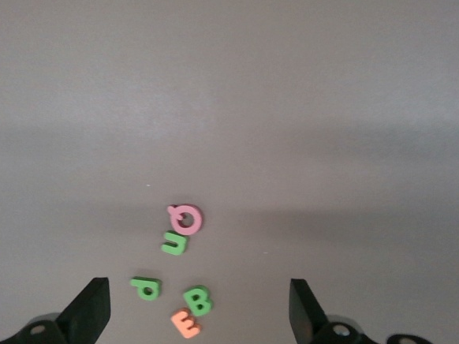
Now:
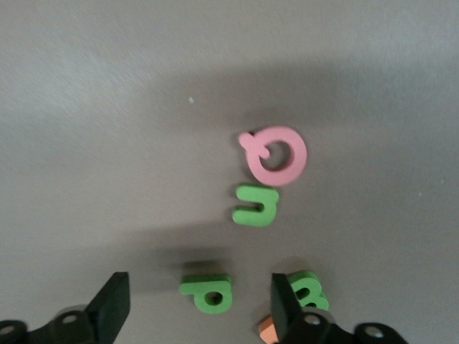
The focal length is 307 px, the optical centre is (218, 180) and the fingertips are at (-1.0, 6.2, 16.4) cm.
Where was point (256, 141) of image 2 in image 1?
[176, 211]
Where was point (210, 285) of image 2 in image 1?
[147, 283]
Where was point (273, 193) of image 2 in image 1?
[183, 238]
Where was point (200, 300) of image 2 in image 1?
[140, 290]
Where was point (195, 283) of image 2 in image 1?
[139, 280]
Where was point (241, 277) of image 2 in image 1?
[164, 281]
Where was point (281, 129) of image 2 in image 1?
[189, 207]
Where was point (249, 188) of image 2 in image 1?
[171, 234]
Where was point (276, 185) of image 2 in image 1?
[184, 234]
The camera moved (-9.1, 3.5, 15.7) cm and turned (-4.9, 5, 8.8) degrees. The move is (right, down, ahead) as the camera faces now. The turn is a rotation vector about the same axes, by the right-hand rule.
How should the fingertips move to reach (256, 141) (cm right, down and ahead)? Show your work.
Same point in image 1: (176, 211)
Lens distortion: small
Without the rotation = (176, 211) rotated by (4.9, -5, -8.8) degrees = (152, 193)
Parallax in x = 152 − 256 = -104 px
Pixels from centre = 152 − 218 = -66 px
Depth = (focal length × move right − pixels from centre × move ahead) ÷ parallax = (307 × (-9.1) − (-66) × 15.7) ÷ (-104) = (-2793.7 − (-1036.2)) ÷ (-104) = -1757.5 ÷ (-104) = 16.9 cm
Right of the camera = (x − centre x) × depth ÷ focal length = (256 − 218) × 16.9 ÷ 307 = 2.1 cm
Down from the camera = (y − centre y) × depth ÷ focal length = (141 − 180) × 16.9 ÷ 307 = -2.1 cm
From the fingertips = (right, down, depth) − fingertips = (2.1, -2.1, 16.9) − (-1.0, 6.2, 16.4) = (3.1, -8.3, 0.5) cm
Between the fingers? no
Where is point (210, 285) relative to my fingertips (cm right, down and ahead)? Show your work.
Same point in image 1: (147, 283)
Lens distortion: small
Without the rotation = (147, 283) rotated by (4.9, -5, -8.8) degrees = (135, 268)
Parallax in x = 135 − 210 = -75 px
Pixels from centre = 135 − 218 = -83 px
Depth = (focal length × move right − pixels from centre × move ahead) ÷ parallax = (307 × (-9.1) − (-83) × 15.7) ÷ (-75) = (-2793.7 − (-1303.1)) ÷ (-75) = -1490.6 ÷ (-75) = 19.9 cm
Right of the camera = (x − centre x) × depth ÷ focal length = (210 − 218) × 19.9 ÷ 307 = -0.5 cm
Down from the camera = (y − centre y) × depth ÷ focal length = (285 − 180) × 19.9 ÷ 307 = 6.8 cm
From the fingertips = (right, down, depth) − fingertips = (-0.5, 6.8, 19.9) − (-1.0, 6.2, 16.4) = (0.5, 0.6, 3.5) cm
Between the fingers? no
